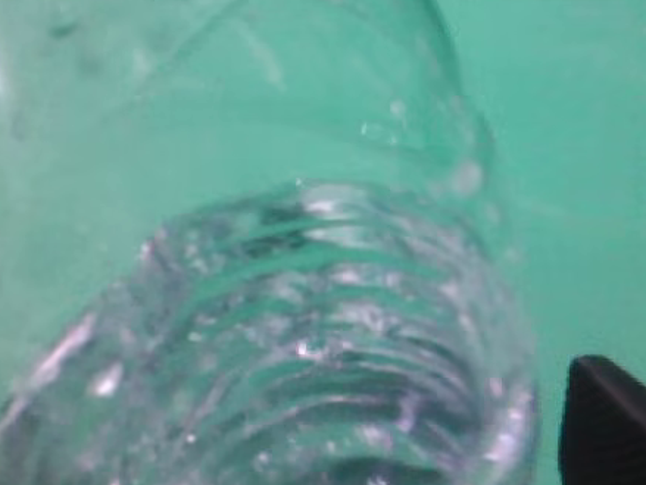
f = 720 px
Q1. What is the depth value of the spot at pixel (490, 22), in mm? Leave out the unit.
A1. 349

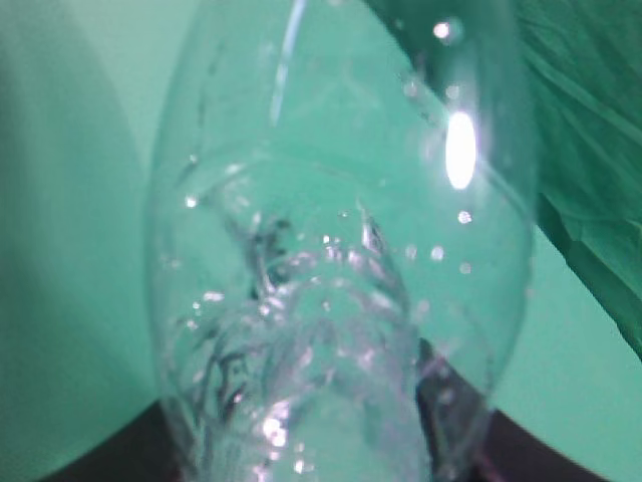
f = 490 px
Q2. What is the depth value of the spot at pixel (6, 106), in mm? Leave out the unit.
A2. 229

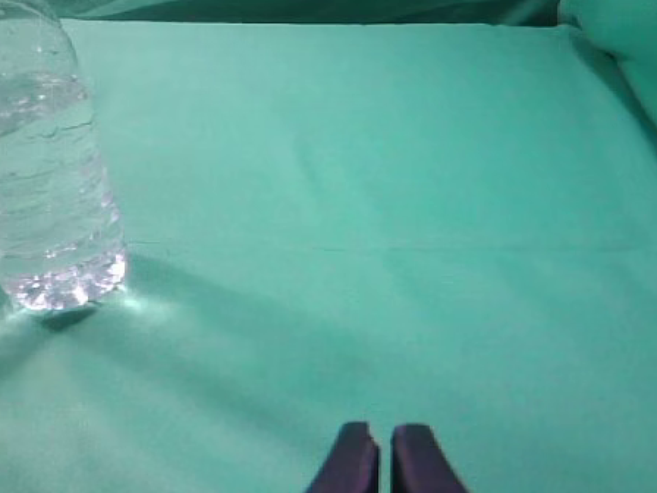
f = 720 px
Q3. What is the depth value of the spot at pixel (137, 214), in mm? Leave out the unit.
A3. 426

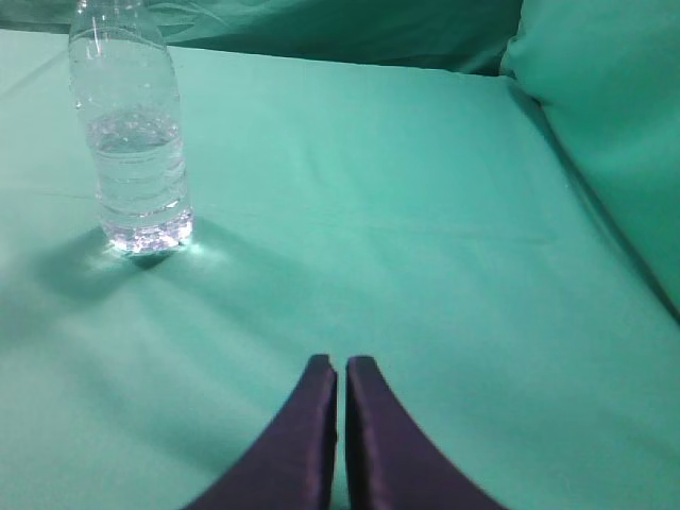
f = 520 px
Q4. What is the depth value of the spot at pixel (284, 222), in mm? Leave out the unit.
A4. 389

